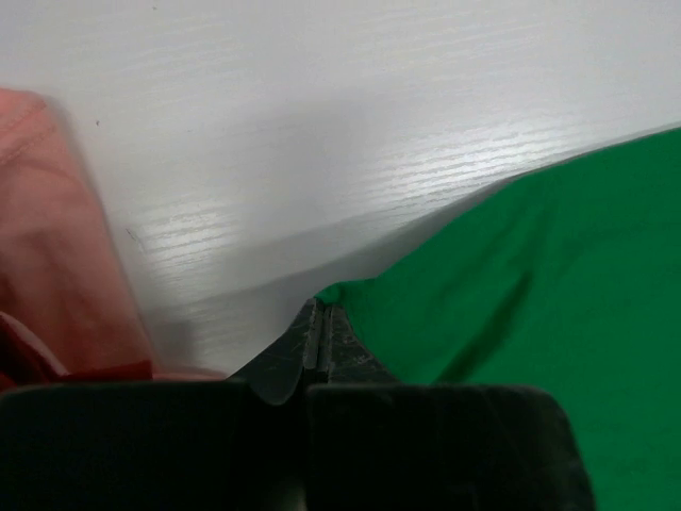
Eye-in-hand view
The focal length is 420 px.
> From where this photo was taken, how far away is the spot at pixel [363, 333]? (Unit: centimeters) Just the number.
17.9
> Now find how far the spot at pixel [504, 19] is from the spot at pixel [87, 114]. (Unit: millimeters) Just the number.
178
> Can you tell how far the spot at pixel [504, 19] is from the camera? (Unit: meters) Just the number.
0.181
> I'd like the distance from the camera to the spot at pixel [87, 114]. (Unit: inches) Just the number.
6.2
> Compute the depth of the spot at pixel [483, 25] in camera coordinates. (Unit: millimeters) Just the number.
180
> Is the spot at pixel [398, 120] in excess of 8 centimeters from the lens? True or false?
true
